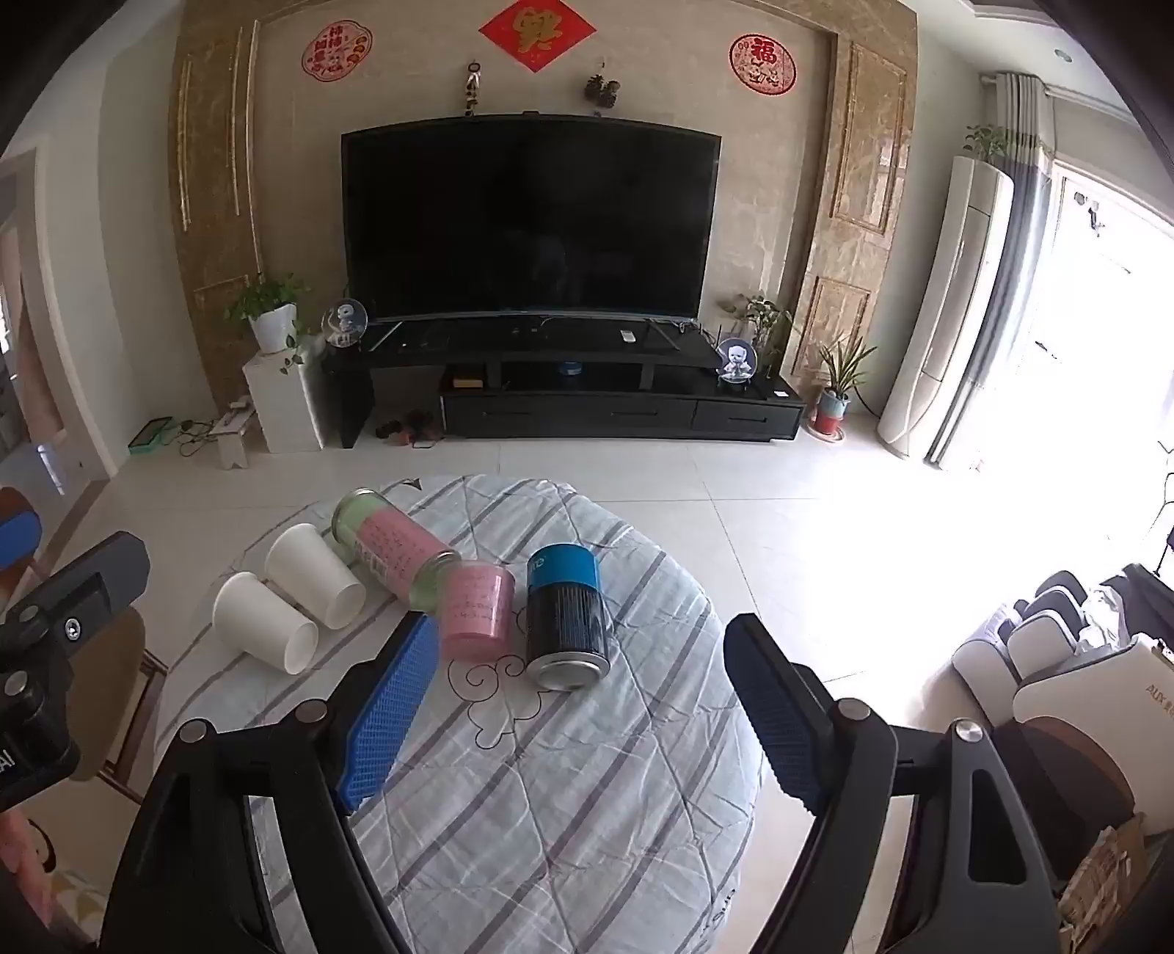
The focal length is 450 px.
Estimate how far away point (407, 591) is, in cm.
36.1
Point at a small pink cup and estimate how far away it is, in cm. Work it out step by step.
Location: (475, 614)
Edges: (439, 609), (511, 614)
Apparent size = √((511 − 439)² + (614 − 609)²) = 72 px
Physical size ≈ 5.9 cm
Distance from the camera = focal length × physical size ÷ apparent size = 450 × 5.9 ÷ 72 = 36.9 cm
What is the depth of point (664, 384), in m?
1.81
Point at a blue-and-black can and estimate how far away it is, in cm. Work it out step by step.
Location: (564, 604)
Edges: (527, 617), (605, 617)
Apparent size = 605 − 527 = 78 px
Physical size ≈ 6.2 cm
Distance from the camera = focal length × physical size ÷ apparent size = 450 × 6.2 ÷ 78 = 35.8 cm
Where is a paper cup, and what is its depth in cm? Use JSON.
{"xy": [303, 564], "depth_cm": 34.9}
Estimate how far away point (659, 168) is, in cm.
132.2
